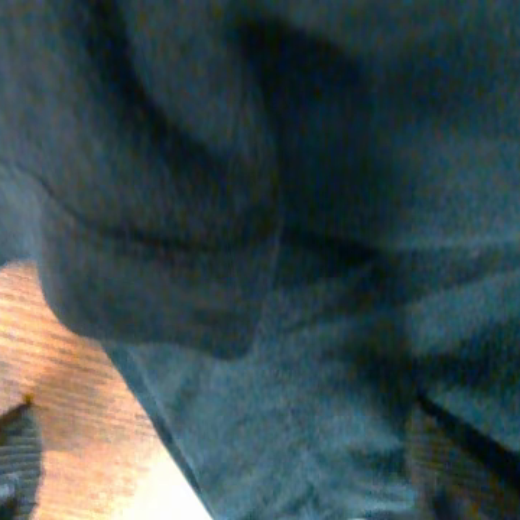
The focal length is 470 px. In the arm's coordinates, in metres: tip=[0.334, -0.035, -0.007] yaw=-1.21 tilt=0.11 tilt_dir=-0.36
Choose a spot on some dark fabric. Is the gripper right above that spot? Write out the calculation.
Dark fabric: at (344, 194)
Going straight down, the gripper lands at: (223, 418)
Gap right in the image ≈ 0.020 m
Gap up in the image ≈ 0.048 m
Image right, in the arm's axes = (cos(yaw), sin(yaw)) = (cos(-1.21), sin(-1.21)) = (0.353, -0.936)
Image up, in the arm's axes = (-sin(yaw), cos(yaw)) = (0.936, 0.353)
Move = gap right × image right + gap up × image up = 0.020 × (0.353, -0.936) + 0.048 × (0.936, 0.353) = (0.052, -0.002) m
Goal = tip + move = (0.334, -0.035) + (0.052, -0.002) = (0.386, -0.037) m
Distance to move = √(0.052² + (-0.002)²) = 0.052 m
Lined up (within 0.02 m)? 0.052 ≥ 0.02, so no
